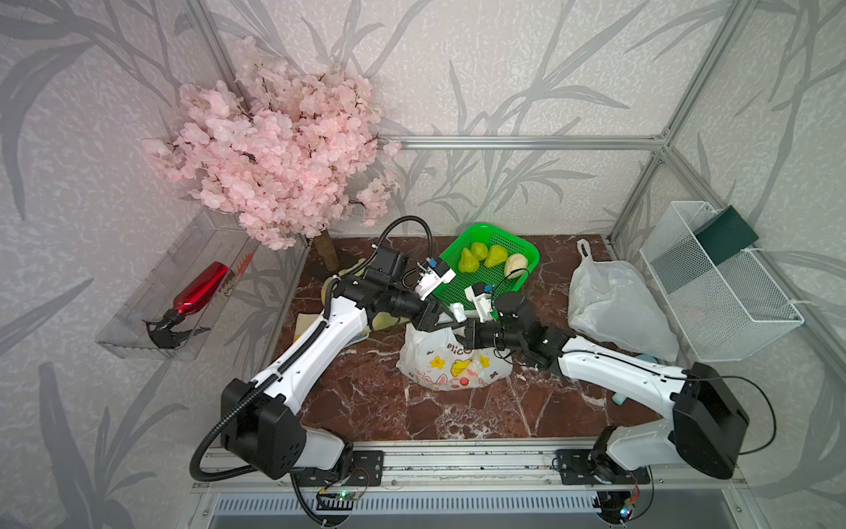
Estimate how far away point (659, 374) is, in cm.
47.1
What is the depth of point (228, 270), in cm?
67.0
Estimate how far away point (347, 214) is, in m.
0.965
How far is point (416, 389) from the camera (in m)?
0.871
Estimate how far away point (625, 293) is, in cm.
98.6
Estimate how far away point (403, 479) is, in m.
0.742
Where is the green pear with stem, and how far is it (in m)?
(467, 264), 1.071 m
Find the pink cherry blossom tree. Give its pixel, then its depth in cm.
(288, 154), 73.2 cm
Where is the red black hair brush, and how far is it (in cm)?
(163, 332), 59.6 cm
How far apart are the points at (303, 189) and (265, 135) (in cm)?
19.1
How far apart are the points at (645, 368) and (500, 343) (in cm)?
26.1
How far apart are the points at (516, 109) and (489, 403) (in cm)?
80.6
